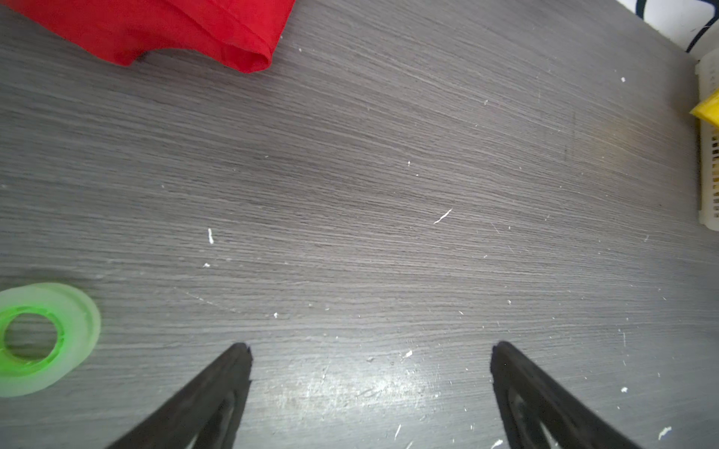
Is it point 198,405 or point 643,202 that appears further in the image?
point 643,202

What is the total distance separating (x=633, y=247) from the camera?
1.127 feet

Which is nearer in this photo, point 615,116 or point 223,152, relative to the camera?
point 223,152

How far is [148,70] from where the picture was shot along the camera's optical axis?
16.1 cm

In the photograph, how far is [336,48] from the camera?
20.6 cm

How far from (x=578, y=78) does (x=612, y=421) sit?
0.403 metres

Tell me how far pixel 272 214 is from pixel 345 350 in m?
0.113

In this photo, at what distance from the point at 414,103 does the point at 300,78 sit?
0.101 metres

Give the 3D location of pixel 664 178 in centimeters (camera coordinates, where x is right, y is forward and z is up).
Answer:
(45.3, 38.2, 5.4)

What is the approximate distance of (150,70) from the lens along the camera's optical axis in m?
0.161

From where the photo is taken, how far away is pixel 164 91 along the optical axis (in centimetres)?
16.3

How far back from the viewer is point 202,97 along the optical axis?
0.171 m

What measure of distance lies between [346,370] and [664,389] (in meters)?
0.476

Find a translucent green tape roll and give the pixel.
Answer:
[41, 338]

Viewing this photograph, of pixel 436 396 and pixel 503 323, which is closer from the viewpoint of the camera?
pixel 436 396

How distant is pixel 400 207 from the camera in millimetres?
220

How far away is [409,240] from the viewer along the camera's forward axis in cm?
22.2

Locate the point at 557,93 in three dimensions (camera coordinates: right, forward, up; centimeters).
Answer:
(23.0, 30.3, 13.8)
